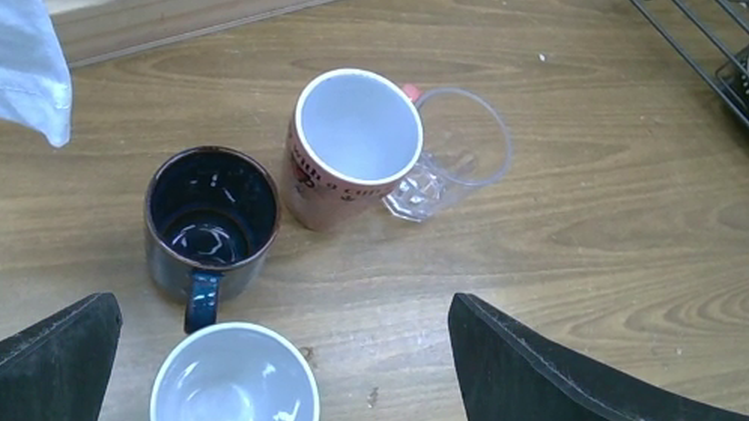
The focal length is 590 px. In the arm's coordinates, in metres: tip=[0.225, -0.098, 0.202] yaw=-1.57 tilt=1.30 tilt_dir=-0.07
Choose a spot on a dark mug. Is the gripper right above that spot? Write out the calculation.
Dark mug: at (211, 212)
Spot straight below the gripper: (215, 404)
Gap right in the image ≈ -0.010 m
Gap up in the image ≈ 0.104 m
Image right, in the arm's axes = (cos(yaw), sin(yaw)) = (cos(-1.57), sin(-1.57)) = (0.001, -1.000)
Image up, in the arm's axes = (-sin(yaw), cos(yaw)) = (1.000, 0.001)
Move = gap right × image right + gap up × image up = -0.010 × (0.001, -1.000) + 0.104 × (1.000, 0.001) = (0.104, 0.010) m
Goal = tip + move = (0.225, -0.098) + (0.104, 0.010) = (0.329, -0.088) m
Length of the move = √(0.104² + 0.010²) = 0.104 m
Lined up (within 0.02 m)? 0.104 ≥ 0.02, so no
